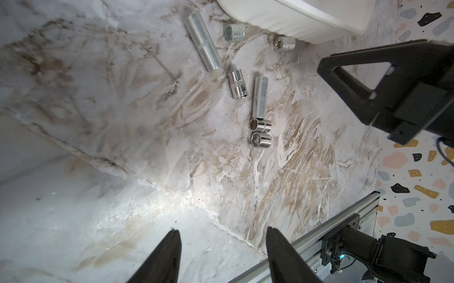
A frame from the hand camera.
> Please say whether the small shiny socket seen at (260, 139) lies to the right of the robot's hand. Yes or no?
Yes
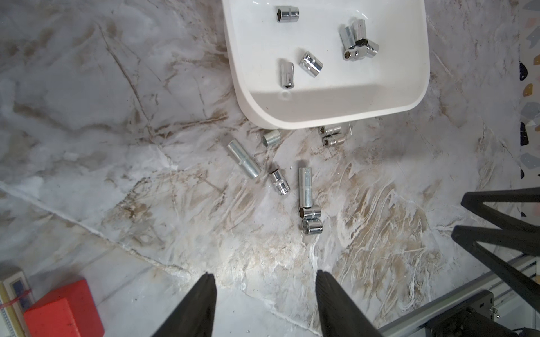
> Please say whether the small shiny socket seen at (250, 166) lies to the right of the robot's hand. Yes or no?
No
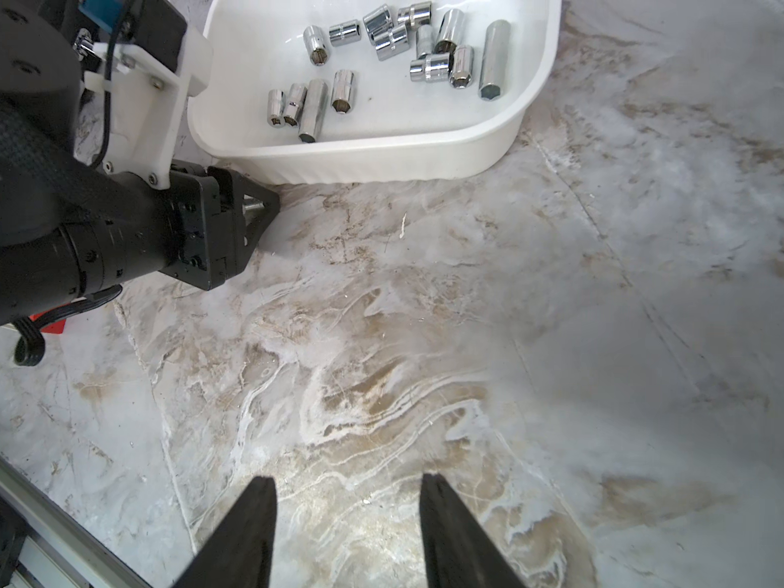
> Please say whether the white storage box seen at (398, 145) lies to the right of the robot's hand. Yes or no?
Yes
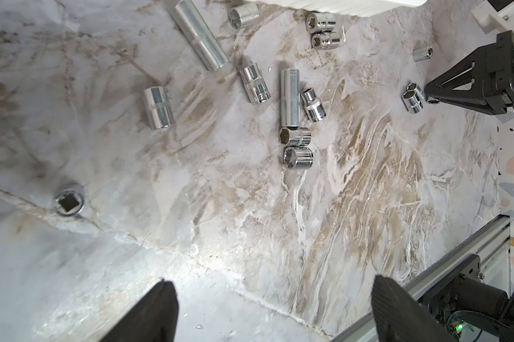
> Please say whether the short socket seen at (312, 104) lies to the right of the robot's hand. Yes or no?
Yes
